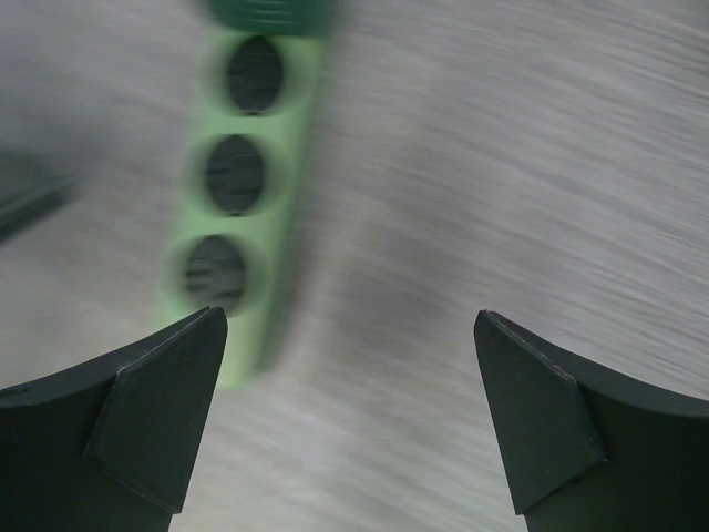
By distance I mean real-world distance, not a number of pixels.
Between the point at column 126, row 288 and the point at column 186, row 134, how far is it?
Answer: 8.4 centimetres
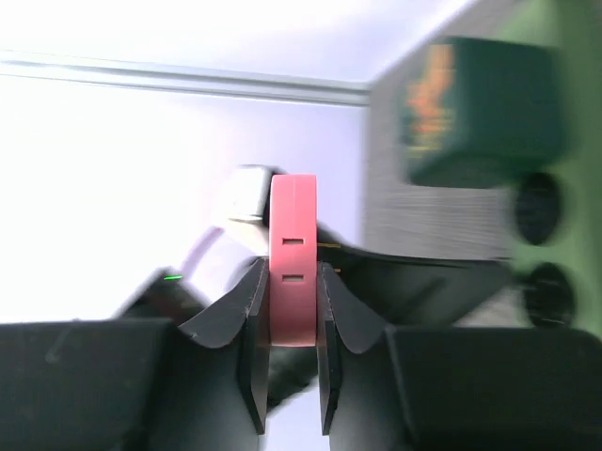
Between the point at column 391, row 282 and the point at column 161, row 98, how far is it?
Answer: 44.8 centimetres
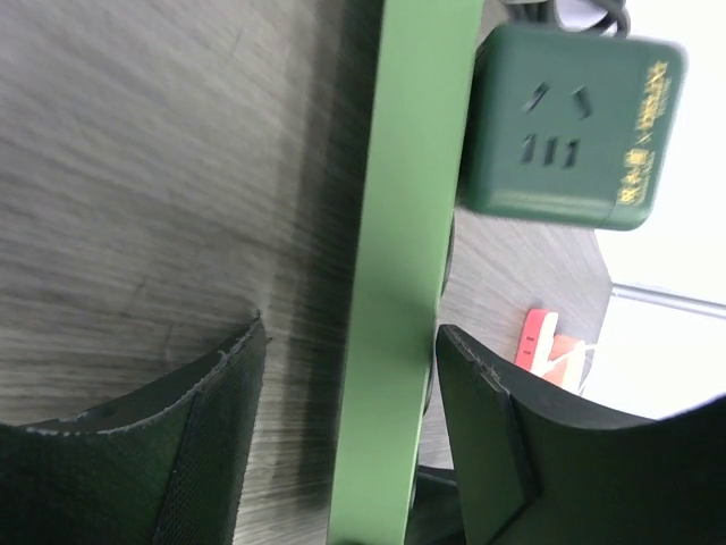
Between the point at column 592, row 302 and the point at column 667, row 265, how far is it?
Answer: 11.3 centimetres
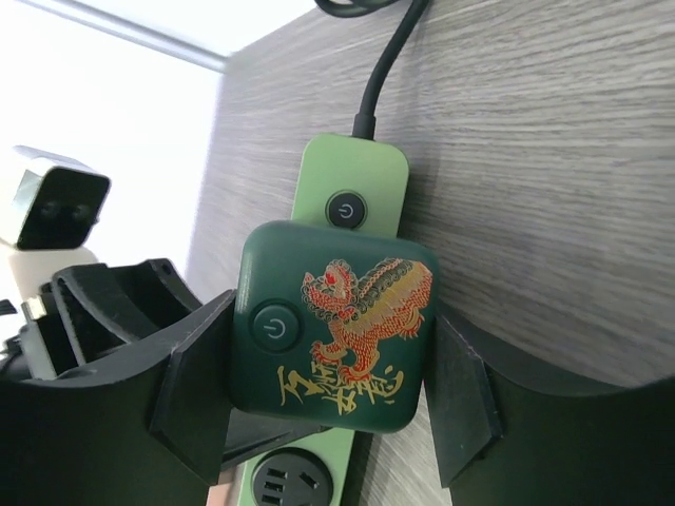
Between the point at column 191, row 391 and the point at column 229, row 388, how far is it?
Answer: 2.7 centimetres
